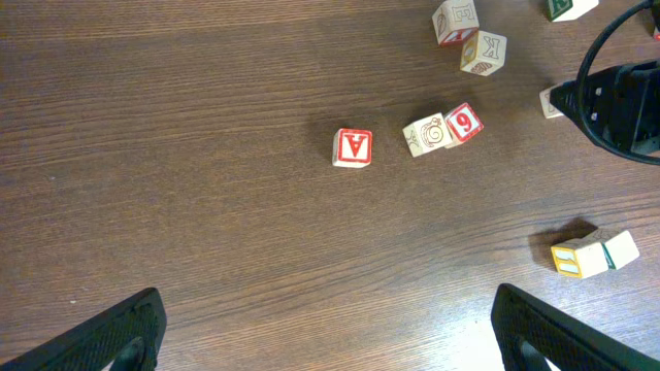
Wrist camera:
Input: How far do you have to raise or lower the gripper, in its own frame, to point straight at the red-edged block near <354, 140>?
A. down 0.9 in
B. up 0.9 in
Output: A.
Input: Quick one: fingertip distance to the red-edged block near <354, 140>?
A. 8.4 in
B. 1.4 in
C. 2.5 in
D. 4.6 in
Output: A.
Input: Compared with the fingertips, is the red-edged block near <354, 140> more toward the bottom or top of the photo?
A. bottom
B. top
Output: B.
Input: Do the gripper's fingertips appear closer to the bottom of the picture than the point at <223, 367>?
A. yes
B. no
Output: B.
